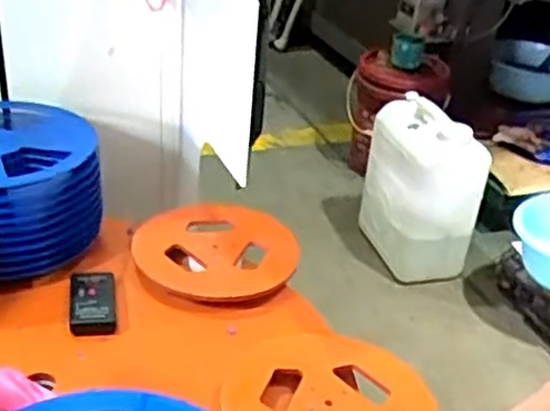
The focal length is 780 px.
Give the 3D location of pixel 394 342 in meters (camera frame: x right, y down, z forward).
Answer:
(0.268, 0.309, 1.771)

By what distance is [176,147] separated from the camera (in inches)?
61.23

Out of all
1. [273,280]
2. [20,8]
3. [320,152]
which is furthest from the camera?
[320,152]

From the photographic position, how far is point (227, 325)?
1.137 meters

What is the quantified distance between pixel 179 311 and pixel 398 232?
0.885m

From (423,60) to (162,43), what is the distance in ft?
3.249

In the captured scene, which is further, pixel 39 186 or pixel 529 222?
pixel 529 222

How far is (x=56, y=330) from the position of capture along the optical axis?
1.077 m

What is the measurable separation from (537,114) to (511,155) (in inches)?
12.17

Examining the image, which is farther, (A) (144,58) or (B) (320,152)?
(B) (320,152)

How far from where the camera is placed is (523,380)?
5.696 ft

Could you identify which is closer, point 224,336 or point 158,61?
point 224,336

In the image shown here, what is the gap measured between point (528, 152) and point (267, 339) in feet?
4.498

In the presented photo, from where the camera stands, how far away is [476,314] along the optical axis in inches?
76.62

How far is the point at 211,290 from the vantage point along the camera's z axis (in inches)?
46.88

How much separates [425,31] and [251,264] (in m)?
1.417

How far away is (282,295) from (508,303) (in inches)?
38.29

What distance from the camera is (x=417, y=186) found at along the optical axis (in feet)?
6.295

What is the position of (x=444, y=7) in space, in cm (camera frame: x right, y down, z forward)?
(49.8, -58.4, 240.4)

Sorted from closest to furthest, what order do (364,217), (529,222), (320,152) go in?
(529,222)
(364,217)
(320,152)

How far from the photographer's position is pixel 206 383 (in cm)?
107.1

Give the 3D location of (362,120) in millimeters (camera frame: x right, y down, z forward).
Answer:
(247, -241, 2292)

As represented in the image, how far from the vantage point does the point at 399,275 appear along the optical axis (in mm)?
2007
